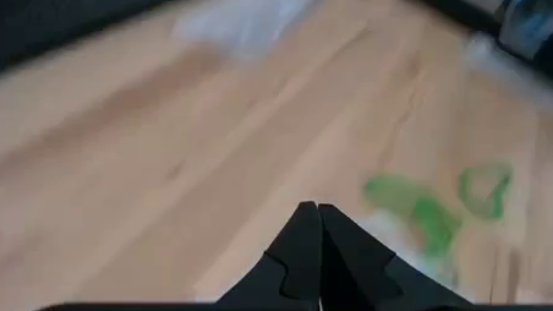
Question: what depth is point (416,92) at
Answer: Estimated at 15.6 inches.

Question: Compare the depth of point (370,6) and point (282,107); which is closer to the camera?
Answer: Point (282,107).

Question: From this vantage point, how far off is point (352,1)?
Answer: 19.0 inches from the camera.

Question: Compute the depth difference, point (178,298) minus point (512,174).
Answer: Estimated -6.1 inches.

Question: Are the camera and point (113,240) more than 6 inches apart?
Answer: Yes

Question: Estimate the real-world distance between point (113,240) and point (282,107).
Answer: Around 6.5 inches, point to point.

